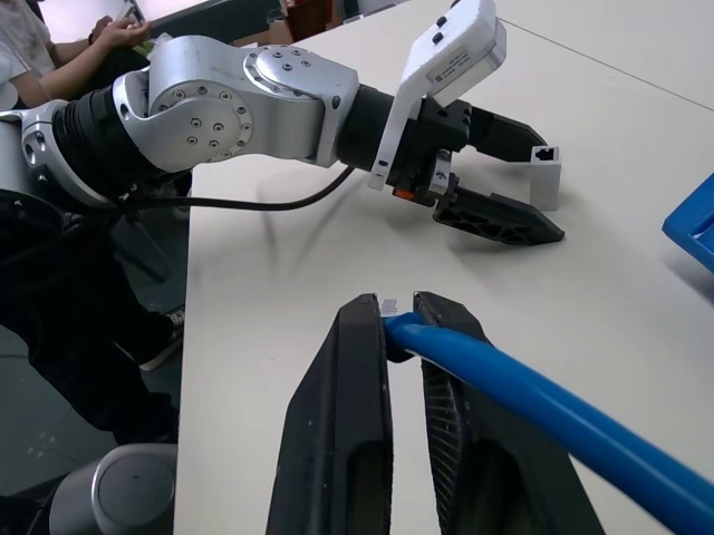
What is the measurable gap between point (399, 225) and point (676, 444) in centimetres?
18.5

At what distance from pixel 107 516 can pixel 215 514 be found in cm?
17.9

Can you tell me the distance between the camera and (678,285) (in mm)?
216

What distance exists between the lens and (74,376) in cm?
82.6

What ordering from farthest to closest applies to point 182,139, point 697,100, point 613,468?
point 697,100, point 182,139, point 613,468

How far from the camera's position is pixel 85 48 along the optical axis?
3.268ft

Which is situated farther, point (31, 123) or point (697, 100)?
point (697, 100)

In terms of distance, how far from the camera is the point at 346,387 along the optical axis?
0.07 metres

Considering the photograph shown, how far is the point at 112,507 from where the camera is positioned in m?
0.32

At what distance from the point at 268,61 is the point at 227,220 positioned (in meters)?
0.15

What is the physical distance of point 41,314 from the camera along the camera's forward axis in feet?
2.40

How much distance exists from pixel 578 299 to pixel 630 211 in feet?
0.24

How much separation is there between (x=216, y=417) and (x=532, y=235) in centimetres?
19.9

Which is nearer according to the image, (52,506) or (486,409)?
(486,409)

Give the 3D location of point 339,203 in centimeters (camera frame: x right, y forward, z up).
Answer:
(-1.0, 33.1, 4.9)

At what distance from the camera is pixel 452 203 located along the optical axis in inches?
9.57

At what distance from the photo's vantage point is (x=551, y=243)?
253 mm

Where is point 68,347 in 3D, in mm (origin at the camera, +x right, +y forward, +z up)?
(-518, 797, -143)

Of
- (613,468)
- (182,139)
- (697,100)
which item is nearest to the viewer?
(613,468)

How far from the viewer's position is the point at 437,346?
2.71 inches

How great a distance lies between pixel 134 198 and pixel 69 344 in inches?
26.34

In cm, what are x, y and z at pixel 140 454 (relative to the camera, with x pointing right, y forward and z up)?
(-17.0, 35.1, -14.9)

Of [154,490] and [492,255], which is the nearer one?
[492,255]
